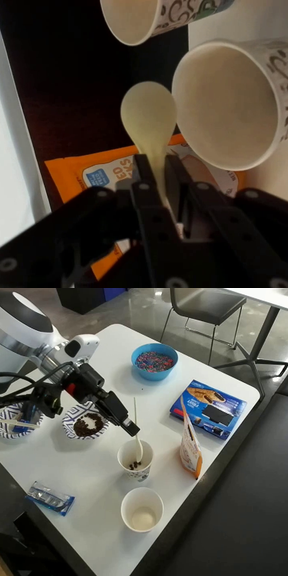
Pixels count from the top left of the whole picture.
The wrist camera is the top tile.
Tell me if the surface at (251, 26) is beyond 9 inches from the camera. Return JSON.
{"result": true}
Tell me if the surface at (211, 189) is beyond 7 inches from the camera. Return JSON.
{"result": false}
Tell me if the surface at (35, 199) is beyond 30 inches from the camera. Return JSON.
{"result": true}
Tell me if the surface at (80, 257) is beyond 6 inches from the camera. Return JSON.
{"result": false}
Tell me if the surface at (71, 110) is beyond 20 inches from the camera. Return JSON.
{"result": true}
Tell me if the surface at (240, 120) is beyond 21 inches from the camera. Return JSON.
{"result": false}
